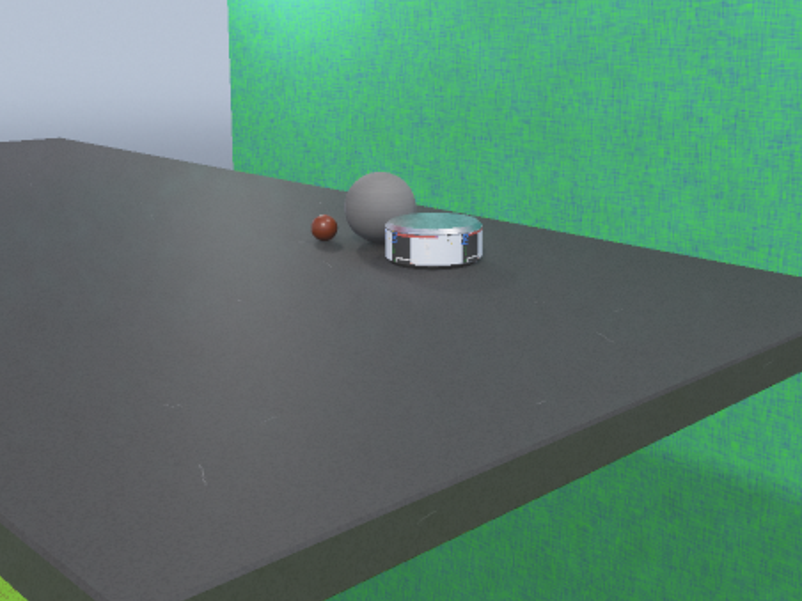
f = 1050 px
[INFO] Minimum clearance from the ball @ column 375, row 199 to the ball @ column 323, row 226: 1.2 centimeters
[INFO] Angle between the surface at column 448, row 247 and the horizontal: 90°
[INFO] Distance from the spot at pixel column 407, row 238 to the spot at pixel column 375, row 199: 8.8 centimeters
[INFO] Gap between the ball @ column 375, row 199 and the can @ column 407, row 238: 1.4 centimeters
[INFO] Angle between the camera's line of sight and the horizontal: 15°
